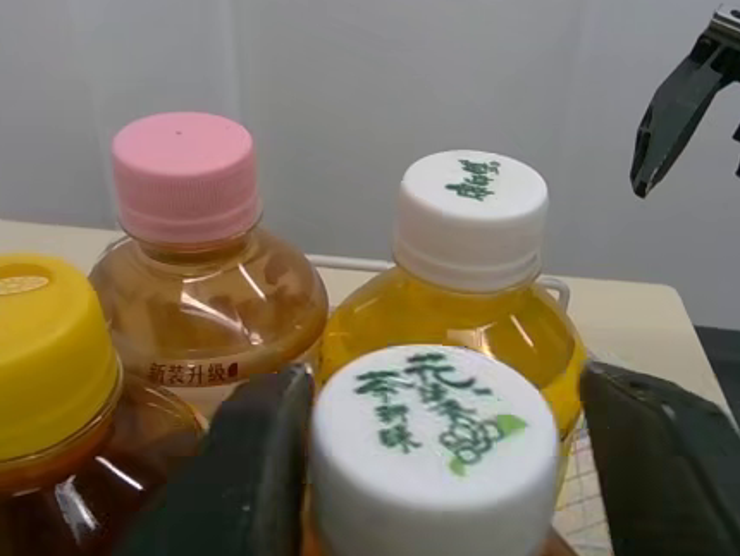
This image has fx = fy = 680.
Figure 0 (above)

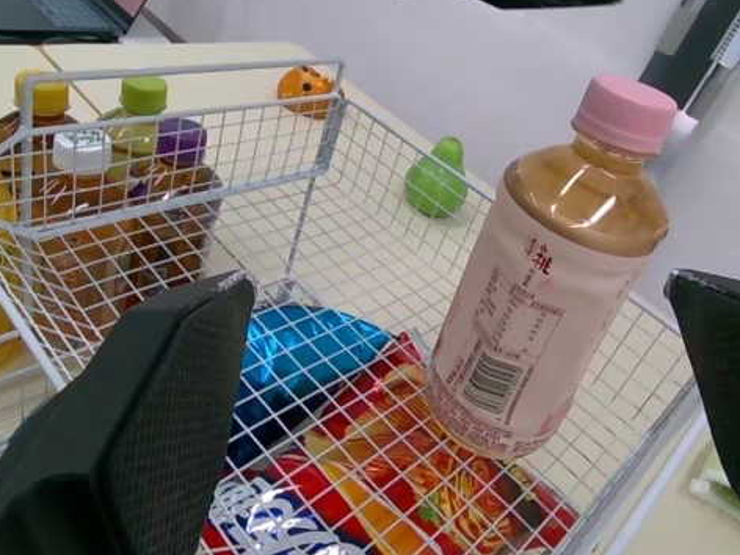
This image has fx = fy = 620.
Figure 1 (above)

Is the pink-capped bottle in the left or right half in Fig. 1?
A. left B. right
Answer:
B
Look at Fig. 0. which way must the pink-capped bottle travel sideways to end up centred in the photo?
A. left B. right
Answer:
B
